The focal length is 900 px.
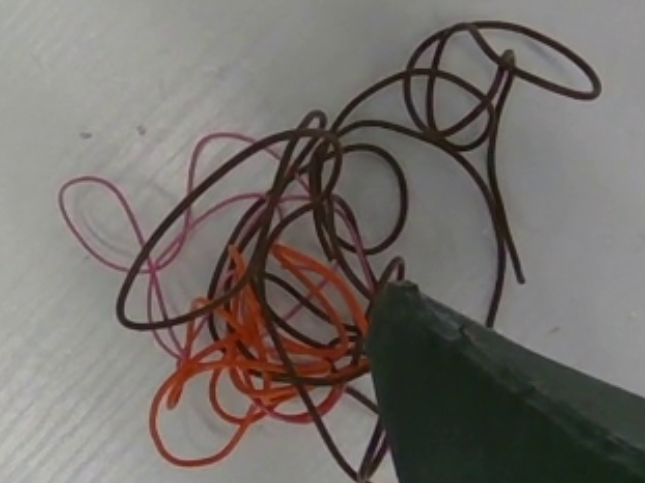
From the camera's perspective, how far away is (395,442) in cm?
14.6

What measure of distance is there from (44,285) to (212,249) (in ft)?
0.169

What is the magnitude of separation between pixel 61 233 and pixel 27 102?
0.133 feet

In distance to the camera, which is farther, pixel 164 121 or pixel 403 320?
pixel 164 121

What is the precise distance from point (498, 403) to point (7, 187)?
189 millimetres

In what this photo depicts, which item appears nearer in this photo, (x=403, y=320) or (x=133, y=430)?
(x=403, y=320)

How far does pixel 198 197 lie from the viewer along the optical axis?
258 mm

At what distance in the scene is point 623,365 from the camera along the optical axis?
0.872ft

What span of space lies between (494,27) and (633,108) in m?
0.042

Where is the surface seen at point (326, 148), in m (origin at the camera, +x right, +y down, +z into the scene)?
(0.000, -0.026, 0.257)

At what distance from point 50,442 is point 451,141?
0.145 m

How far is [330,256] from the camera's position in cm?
25.9

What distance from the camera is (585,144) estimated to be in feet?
0.858

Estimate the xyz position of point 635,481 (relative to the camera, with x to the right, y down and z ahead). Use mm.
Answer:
(25, 20, 83)

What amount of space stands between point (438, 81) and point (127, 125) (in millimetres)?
88

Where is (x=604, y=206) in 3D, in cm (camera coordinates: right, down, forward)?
(7.3, -1.0, 26.3)

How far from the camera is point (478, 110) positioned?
259 millimetres

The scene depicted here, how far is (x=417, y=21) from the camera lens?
25.8 centimetres

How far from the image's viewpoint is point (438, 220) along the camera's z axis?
0.261 metres

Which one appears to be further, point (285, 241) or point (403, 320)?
point (285, 241)

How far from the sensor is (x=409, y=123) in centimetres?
25.9
